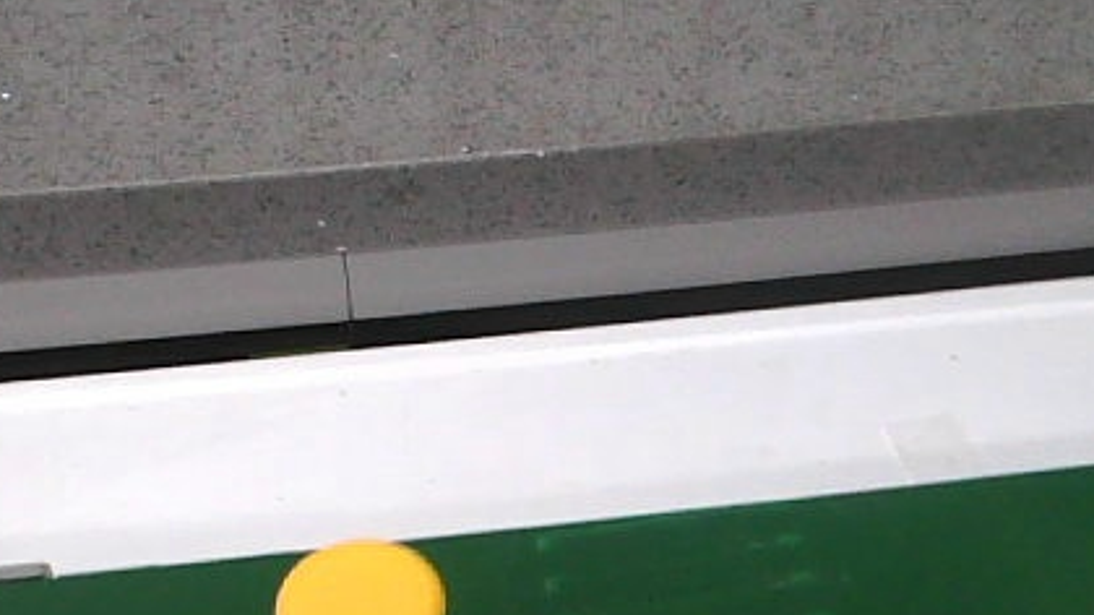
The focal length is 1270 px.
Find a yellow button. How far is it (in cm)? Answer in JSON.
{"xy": [360, 608], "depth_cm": 29.2}
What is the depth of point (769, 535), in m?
0.39
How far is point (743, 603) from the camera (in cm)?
37.4
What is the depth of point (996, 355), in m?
0.54
